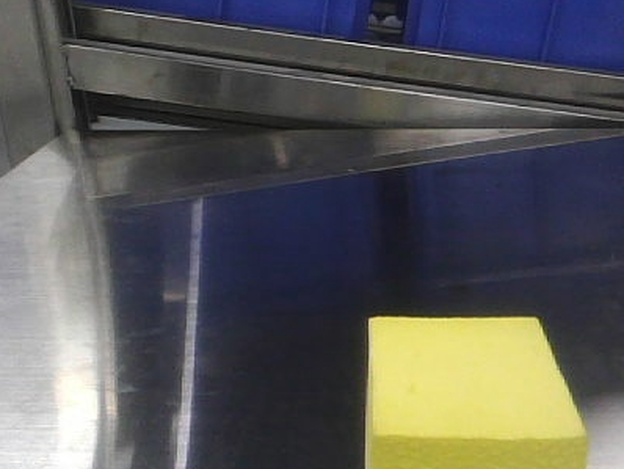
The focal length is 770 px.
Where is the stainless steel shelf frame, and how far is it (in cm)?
(148, 110), 76.7 cm
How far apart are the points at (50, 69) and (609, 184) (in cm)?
54.5
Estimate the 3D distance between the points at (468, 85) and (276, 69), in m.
0.18
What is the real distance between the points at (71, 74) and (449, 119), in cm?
34.0
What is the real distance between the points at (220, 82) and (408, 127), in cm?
17.3
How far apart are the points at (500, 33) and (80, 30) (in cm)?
39.4
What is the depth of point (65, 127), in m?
0.70
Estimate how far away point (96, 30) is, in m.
0.72
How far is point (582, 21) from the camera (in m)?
0.73
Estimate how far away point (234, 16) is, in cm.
74.4
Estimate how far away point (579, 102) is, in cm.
72.4
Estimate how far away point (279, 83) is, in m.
0.69
